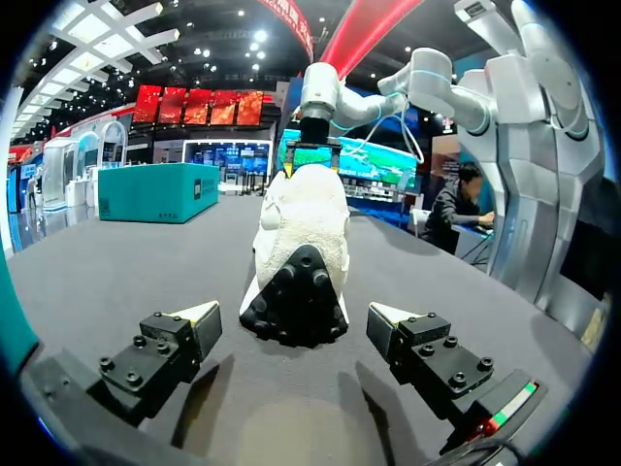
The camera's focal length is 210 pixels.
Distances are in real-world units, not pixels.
Straight-line distance, point (375,148) to point (305,344): 2797 mm.
Seen from the camera, point (305,344) lies at a depth of 141 mm.
Measured from the camera, point (391,128) is 2580 mm away.
Measured point to point, point (188,307) and point (358,170) are 2707 mm apart.
